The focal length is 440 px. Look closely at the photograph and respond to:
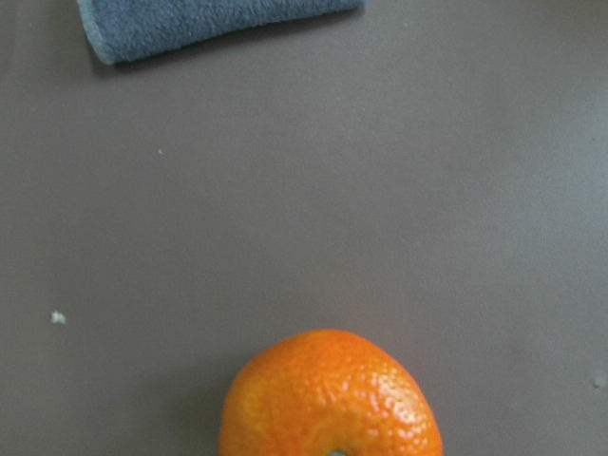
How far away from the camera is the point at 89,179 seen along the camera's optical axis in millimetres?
191

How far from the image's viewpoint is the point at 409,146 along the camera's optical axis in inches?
7.63

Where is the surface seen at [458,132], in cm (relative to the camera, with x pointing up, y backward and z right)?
(4.2, -19.5, 6.8)

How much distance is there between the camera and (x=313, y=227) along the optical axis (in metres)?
0.188

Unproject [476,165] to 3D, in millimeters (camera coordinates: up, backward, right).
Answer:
(27, -193, 75)

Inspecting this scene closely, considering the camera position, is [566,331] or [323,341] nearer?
[323,341]

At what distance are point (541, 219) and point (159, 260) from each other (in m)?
0.165

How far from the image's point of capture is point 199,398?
0.177 m

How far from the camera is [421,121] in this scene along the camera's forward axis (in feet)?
0.642

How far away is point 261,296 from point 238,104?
0.282ft

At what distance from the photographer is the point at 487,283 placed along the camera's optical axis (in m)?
0.185

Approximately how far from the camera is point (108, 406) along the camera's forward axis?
0.176 metres

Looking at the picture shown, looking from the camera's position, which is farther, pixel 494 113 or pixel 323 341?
pixel 494 113

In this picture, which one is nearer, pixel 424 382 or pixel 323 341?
pixel 323 341

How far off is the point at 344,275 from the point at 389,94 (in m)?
0.084

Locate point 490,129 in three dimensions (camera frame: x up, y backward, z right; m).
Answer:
(0.043, -0.195, 0.082)

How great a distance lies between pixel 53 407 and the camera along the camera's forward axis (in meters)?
0.176

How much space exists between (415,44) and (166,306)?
160 mm

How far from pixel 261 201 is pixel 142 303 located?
0.065 metres

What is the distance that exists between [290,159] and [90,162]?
0.286ft

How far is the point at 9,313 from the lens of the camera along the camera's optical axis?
7.16 inches
